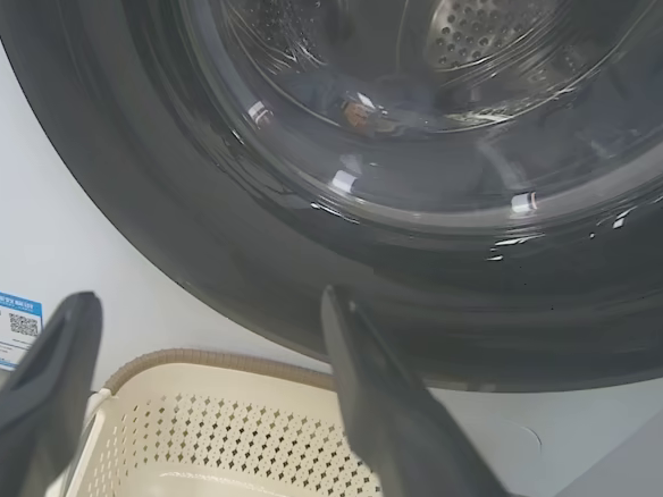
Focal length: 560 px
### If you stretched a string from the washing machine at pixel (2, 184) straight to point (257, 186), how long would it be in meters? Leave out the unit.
0.189

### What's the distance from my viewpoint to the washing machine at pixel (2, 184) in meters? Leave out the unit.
0.361

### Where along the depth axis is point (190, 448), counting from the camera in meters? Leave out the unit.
0.512

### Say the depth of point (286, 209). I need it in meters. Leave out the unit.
0.345

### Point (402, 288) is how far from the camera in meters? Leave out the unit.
0.362

